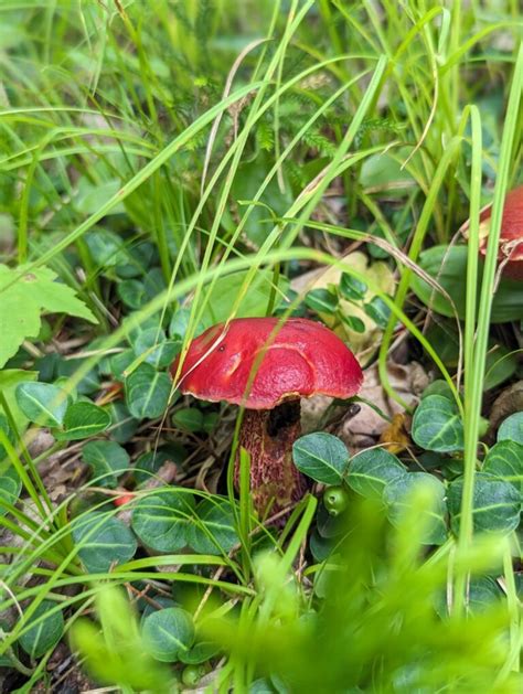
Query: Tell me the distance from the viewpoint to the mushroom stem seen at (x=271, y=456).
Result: 0.307 m
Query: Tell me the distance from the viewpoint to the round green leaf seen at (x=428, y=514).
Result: 0.261 m
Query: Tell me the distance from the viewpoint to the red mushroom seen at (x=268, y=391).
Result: 0.270 m
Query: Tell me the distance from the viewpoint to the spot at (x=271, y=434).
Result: 0.307 m
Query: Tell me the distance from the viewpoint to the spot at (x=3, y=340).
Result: 0.301 m
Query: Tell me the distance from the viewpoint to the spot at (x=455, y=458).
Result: 0.298 m
